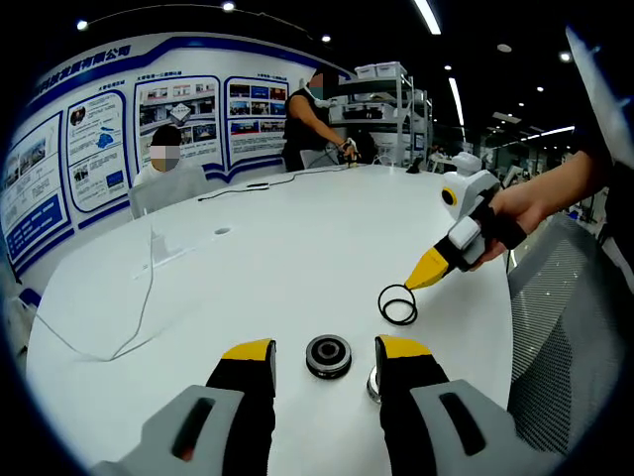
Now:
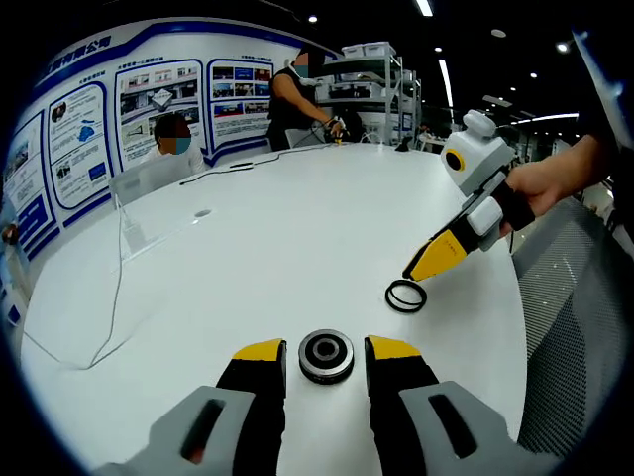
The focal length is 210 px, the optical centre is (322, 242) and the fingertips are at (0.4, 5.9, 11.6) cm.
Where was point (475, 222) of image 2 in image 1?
[454, 238]
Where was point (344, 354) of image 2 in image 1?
[343, 354]
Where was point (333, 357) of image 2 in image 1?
[334, 356]
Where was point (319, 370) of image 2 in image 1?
[322, 366]
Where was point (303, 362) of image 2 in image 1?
[309, 360]
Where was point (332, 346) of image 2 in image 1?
[333, 347]
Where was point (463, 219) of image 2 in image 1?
[446, 237]
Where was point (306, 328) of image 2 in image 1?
[313, 334]
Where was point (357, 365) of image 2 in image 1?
[354, 364]
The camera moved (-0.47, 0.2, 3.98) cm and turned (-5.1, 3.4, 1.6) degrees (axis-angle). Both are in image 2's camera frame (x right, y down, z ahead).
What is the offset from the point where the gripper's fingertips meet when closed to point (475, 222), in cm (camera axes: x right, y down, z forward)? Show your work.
In image 1: (454, 238)
Lens distortion: too large to triangulate
Estimated depth: about 13.6 cm
Right of the camera: about 12.4 cm
Down from the camera: about -1.6 cm
From the fingertips = (right, down, depth) - fingertips = (12.4, -1.6, 13.6) - (0.4, 5.9, 11.6) = (12.0, -7.5, 2.0) cm
Between the fingers? no
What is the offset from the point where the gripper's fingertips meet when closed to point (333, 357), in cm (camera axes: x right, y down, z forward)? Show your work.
In image 1: (334, 356)
Lens distortion: large, but it mostly cancels out here
Corrected for the turn = (334, 356) rotated by (5.1, -3.4, -1.6) degrees = (324, 332)
Parallax in y = 332 - 357 = -25 px
Pixels from centre = 332 - 242 = 90 px
Depth = (focal length * move down - pixels from centre * move ahead) / parallax = (210 * 0.2 - 90 * 3.98) / (-25) = (42 - 358.2) / (-25) = -316.2 / (-25) = 12.6 cm
Right of the camera: about 0.7 cm
Down from the camera: about 7.7 cm
From the fingertips = (right, down, depth) - fingertips = (0.7, 7.7, 12.6) - (0.4, 5.9, 11.6) = (0.3, 1.8, 1.0) cm
Between the fingers? no
